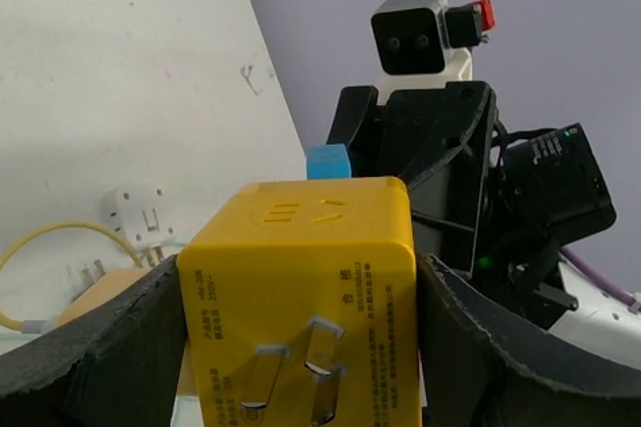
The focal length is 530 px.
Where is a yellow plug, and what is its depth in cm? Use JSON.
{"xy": [300, 273], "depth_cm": 12.7}
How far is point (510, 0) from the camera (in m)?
0.745
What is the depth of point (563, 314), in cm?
36.9
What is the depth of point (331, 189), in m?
0.165
